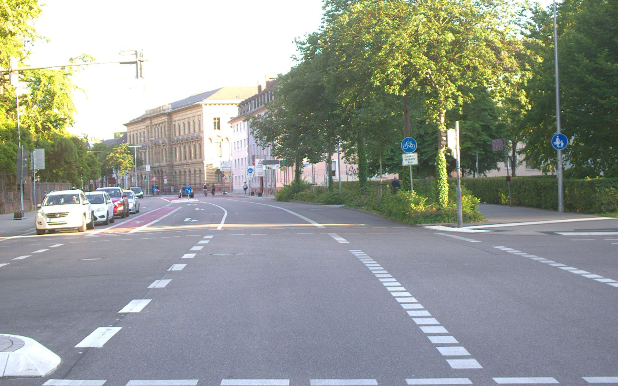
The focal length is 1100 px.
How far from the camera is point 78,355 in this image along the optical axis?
9799 mm

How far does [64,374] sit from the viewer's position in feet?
29.0

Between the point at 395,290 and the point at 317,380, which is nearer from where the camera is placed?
the point at 317,380

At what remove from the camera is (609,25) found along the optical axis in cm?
4088

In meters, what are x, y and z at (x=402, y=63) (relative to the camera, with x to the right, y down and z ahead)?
(2.98, -3.89, 34.48)

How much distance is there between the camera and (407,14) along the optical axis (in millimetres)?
35742

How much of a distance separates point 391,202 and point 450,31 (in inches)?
534

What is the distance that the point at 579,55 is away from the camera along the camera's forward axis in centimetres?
4128

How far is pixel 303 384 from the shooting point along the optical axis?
8.36 metres

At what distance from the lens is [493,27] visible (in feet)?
117

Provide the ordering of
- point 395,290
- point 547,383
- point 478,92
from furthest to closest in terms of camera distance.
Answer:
point 478,92 > point 395,290 > point 547,383

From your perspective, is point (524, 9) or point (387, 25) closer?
point (524, 9)

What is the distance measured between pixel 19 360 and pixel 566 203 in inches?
1437

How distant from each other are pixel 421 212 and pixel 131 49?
38.6 ft

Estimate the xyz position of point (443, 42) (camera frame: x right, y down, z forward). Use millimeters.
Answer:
(4632, -4949, 37483)

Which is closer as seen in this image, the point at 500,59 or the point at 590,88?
the point at 500,59

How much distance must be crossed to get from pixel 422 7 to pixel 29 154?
1724 inches

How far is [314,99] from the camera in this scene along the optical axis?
5924 cm

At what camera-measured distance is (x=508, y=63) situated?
38126 mm

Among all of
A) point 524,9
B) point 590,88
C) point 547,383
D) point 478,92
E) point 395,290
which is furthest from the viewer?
point 590,88

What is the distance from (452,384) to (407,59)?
90.5ft

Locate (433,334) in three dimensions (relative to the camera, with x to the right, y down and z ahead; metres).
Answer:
(1.27, 1.45, 11.02)

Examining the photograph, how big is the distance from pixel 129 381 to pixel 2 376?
3.39 ft
